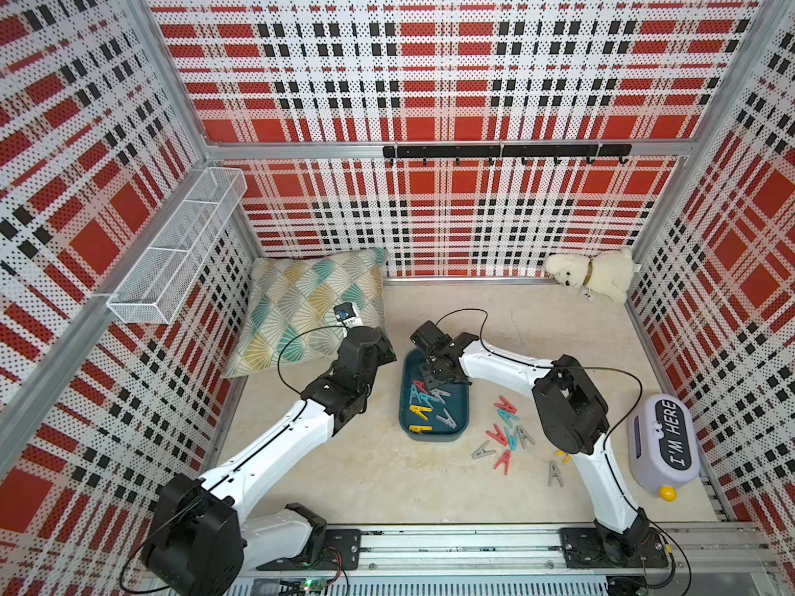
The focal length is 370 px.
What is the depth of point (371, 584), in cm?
71.5
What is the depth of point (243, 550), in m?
0.44
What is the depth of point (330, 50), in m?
0.77
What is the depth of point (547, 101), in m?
0.85
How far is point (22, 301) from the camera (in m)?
0.52
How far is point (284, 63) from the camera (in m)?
0.79
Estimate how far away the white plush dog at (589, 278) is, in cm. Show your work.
Opposite edges: (589, 255), (589, 300)
Real size ≈ 14.3 cm
Size in pixels = 300 - 255 = 45 px
Distance from the camera = focal length × real size / size in pixels = 370 × 14.3 / 45 = 117.6 cm
